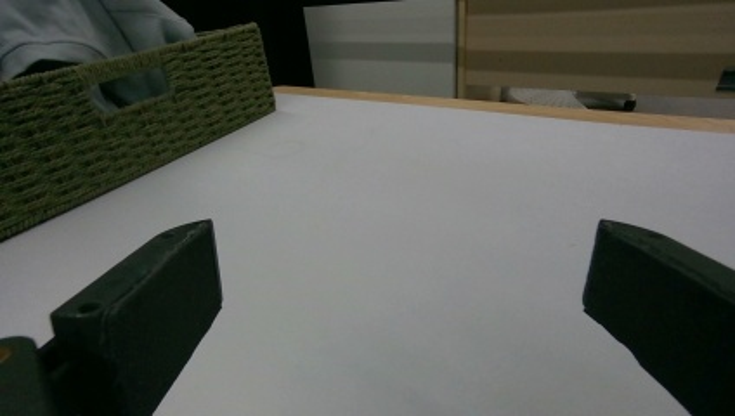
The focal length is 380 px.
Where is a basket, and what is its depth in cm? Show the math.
Location: (77, 149)
Endpoints: (96, 63), (146, 171)
Apparent size = sqrt((146 - 96)**2 + (171 - 63)**2) = 119 px
Actual size ~ 11.5 cm
Depth = focal length * actual size / apparent size = 380 * 11.5 / 119 = 36.7 cm
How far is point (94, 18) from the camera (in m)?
0.410
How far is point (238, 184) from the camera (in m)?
0.372
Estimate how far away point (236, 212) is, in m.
0.328
